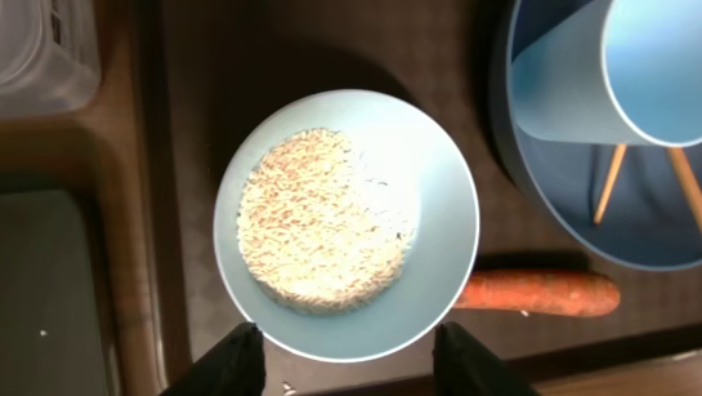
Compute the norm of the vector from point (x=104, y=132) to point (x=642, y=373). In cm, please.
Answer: I'd say 36.6 centimeters.
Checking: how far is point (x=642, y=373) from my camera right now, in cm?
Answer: Approximately 28.9 centimeters.
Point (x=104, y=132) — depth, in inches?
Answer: Depth: 7.9 inches.
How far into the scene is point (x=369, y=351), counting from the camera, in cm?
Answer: Around 19.5 centimeters.
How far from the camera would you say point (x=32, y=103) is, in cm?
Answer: I'd say 17.3 centimeters.
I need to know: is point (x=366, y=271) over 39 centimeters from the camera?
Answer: nope
